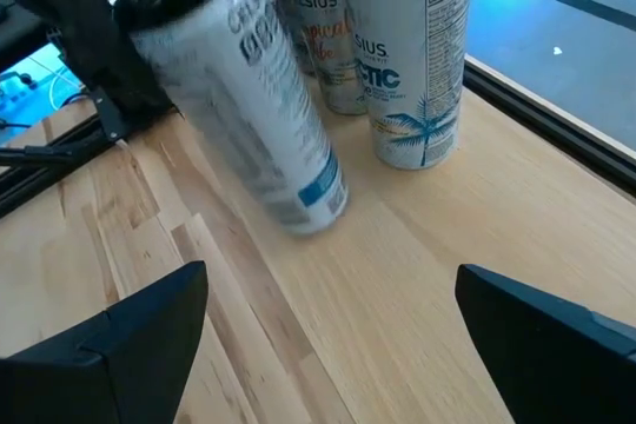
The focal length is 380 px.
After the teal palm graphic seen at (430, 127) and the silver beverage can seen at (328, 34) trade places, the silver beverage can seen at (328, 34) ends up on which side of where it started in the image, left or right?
right
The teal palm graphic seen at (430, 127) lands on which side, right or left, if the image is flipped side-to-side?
left
